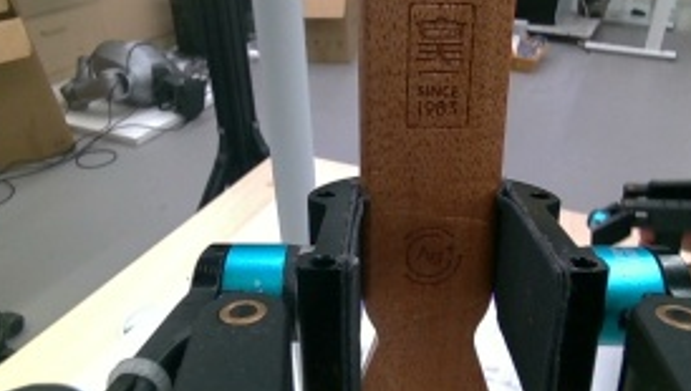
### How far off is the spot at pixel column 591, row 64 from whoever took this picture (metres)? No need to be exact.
It's 3.0m away.

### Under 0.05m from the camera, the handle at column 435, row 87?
No.

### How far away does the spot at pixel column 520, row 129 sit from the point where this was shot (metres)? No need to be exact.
2.3m from the camera.

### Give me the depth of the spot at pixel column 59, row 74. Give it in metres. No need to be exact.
2.7m.

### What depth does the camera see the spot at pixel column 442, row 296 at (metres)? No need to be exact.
About 0.1m from the camera.

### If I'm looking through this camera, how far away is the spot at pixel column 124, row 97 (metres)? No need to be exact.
I'd say 2.4m.

